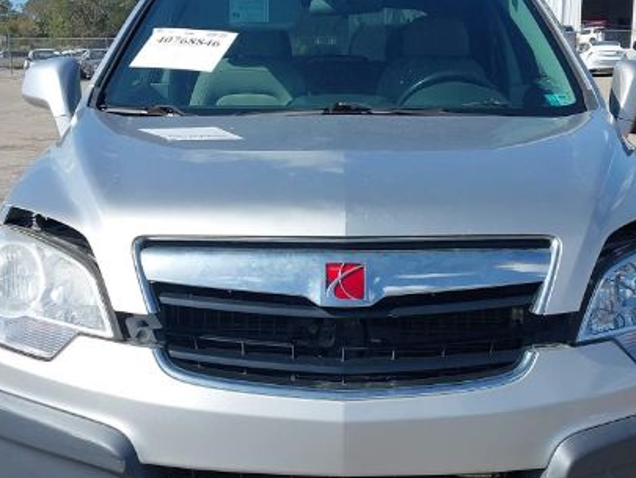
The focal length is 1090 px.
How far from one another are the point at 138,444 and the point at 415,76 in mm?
1899

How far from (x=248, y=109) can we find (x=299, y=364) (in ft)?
4.50

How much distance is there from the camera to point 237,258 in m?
2.45

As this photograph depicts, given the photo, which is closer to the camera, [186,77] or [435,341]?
[435,341]

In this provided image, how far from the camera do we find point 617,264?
2599 mm

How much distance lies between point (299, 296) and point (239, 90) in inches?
58.3

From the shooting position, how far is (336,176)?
267cm

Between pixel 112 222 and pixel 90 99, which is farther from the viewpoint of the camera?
pixel 90 99

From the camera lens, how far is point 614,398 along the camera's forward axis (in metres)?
2.44

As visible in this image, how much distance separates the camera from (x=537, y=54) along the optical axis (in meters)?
3.96

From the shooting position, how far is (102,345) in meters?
2.46

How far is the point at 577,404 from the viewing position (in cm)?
240

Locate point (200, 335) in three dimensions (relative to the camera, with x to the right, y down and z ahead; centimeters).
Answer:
(-27, 22, 246)

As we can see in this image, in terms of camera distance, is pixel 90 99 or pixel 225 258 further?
pixel 90 99

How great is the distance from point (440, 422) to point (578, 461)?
32 cm

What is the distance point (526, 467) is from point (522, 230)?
0.54m

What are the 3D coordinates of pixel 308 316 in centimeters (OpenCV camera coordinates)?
(-2, 17, 241)

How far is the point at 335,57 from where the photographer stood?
3908mm

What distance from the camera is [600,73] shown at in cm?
2802

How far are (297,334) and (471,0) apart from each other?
2.16 m

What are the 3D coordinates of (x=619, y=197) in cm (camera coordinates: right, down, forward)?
(75, -10, 275)
